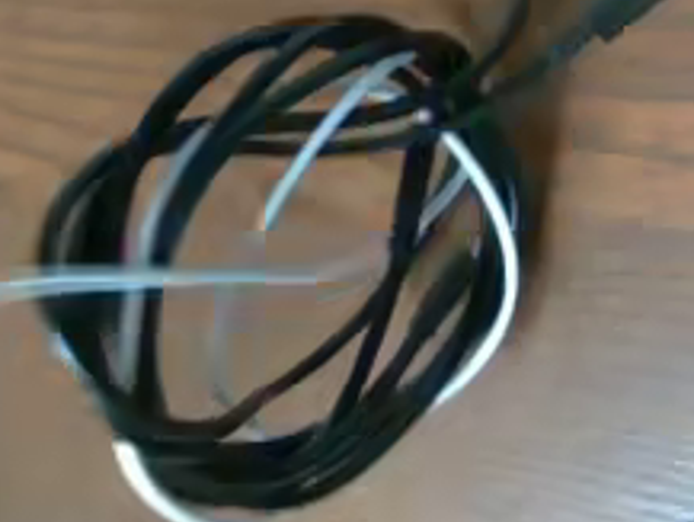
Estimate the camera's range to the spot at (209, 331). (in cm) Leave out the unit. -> 35.2
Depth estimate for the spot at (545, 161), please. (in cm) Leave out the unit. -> 27.1
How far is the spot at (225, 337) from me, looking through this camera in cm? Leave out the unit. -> 34.6
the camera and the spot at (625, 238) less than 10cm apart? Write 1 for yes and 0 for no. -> 0
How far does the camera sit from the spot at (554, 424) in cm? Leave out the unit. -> 27.2
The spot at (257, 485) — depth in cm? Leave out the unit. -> 27.2
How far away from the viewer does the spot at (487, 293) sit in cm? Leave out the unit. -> 27.8
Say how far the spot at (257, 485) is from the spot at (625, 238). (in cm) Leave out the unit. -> 11.2
